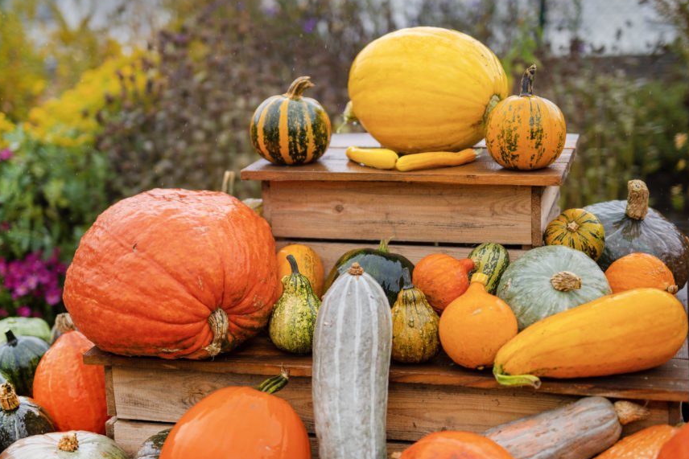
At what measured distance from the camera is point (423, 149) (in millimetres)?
2665

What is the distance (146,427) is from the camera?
94.2 inches

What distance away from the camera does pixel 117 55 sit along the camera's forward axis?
5866 millimetres

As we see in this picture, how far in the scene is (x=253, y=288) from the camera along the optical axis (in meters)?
2.28

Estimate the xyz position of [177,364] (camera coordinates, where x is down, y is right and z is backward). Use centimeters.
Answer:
(46, -56, -230)

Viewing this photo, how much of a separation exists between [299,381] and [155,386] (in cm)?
52

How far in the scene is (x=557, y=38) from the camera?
21.1ft

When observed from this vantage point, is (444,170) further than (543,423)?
Yes

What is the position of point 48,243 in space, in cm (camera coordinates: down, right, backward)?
(8, -179, -408)

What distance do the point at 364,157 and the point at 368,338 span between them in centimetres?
89

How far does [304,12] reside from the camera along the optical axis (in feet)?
18.4

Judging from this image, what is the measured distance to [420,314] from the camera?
218 centimetres

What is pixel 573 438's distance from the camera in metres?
1.96

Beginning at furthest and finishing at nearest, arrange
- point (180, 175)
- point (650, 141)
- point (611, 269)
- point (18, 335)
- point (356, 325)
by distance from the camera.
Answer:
point (650, 141) > point (180, 175) > point (18, 335) > point (611, 269) > point (356, 325)

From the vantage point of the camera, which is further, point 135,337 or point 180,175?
point 180,175

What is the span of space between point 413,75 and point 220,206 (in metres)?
0.86

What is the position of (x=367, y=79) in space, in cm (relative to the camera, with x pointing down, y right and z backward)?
(-58, 9, -264)

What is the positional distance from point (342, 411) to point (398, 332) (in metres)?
0.33

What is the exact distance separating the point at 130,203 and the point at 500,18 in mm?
4300

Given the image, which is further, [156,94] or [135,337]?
[156,94]

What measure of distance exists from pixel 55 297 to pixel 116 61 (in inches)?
83.8

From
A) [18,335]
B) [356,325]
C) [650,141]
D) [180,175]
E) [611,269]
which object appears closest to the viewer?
[356,325]

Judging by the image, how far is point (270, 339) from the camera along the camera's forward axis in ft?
8.10
